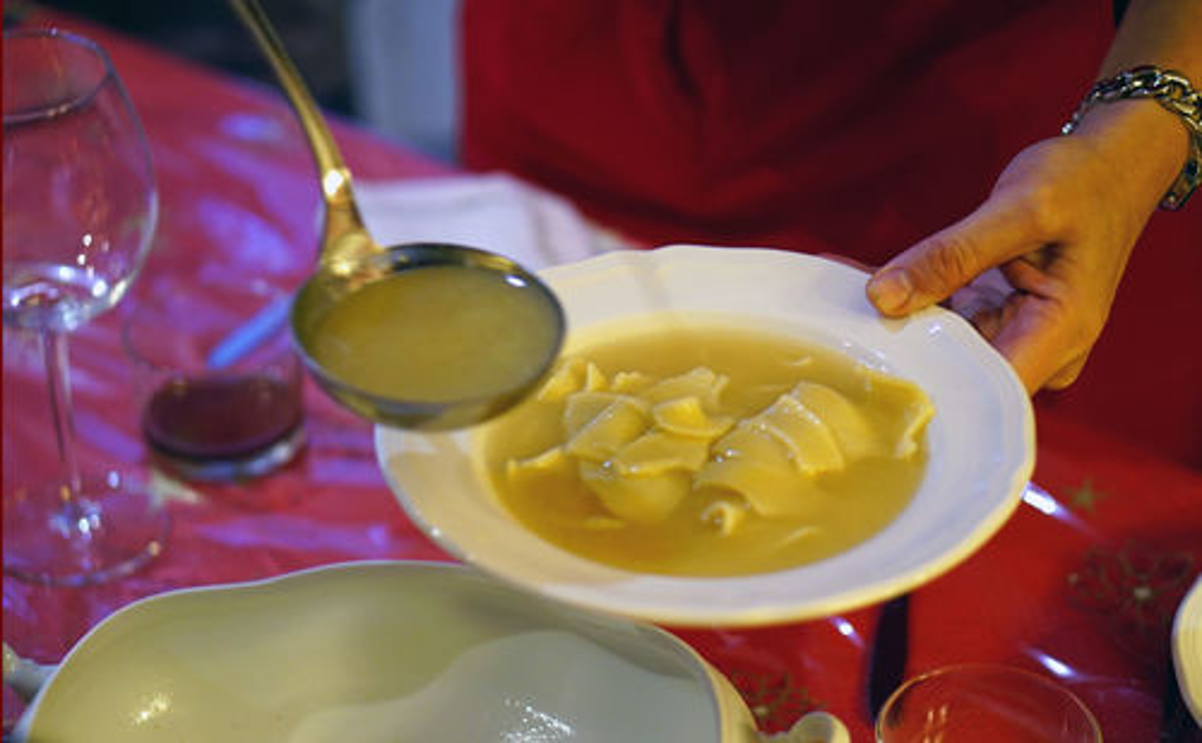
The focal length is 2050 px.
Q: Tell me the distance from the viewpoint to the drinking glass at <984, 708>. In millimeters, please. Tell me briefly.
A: About 761 mm.
